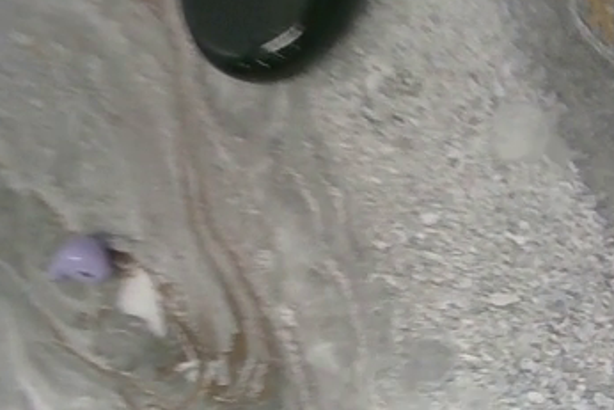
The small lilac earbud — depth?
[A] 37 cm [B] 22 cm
B
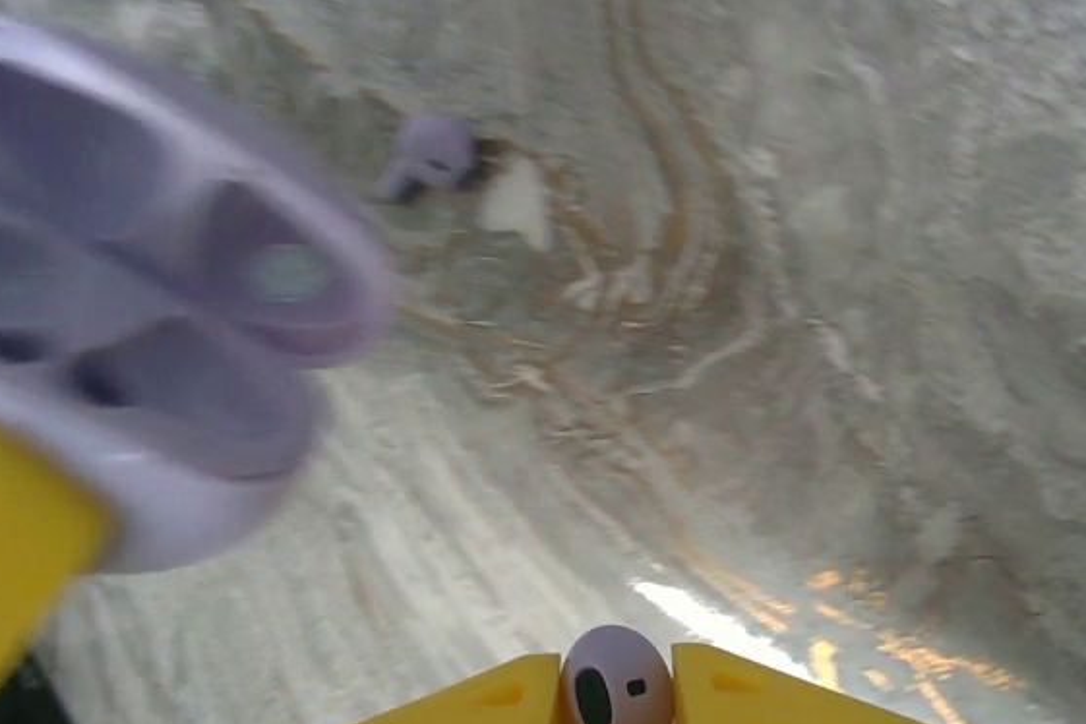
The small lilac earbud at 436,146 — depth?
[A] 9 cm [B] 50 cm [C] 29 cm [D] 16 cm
D
